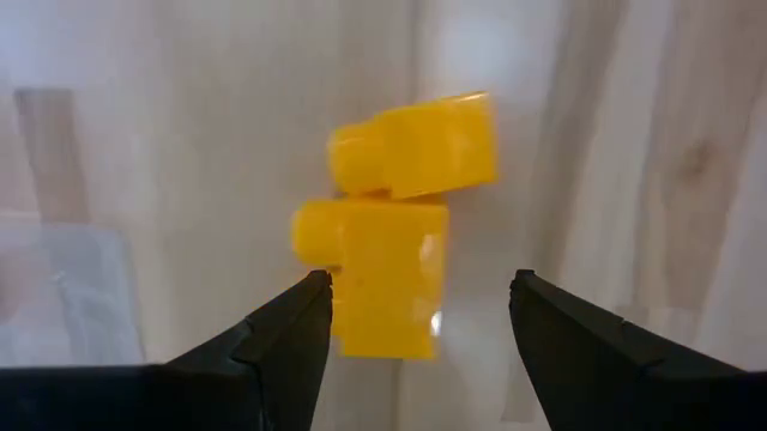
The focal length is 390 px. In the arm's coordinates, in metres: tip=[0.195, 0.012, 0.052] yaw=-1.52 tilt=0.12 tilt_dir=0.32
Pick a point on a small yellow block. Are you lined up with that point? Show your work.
Small yellow block: at (416, 153)
Spot straight below the gripper: (417, 250)
Gap right in the picture ≈ 0.000 m
Gap up in the picture ≈ 0.034 m
Picture right, in the arm's axes = (cos(yaw), sin(yaw)) = (cos(-1.52), sin(-1.52)) = (0.051, -0.999)
Picture up, in the arm's axes = (-sin(yaw), cos(yaw)) = (0.999, 0.051)
Move = gap right · picture right + gap up · picture up = 0.000 · (0.051, -0.999) + 0.034 · (0.999, 0.051) = (0.034, 0.002) m
Goal = tip + move = (0.195, 0.012) + (0.034, 0.002) = (0.229, 0.014) m
Length of the move = √(0.034² + 0.002²) = 0.034 m
Lined up (within 0.02 m)? 0.034 ≥ 0.02, so no
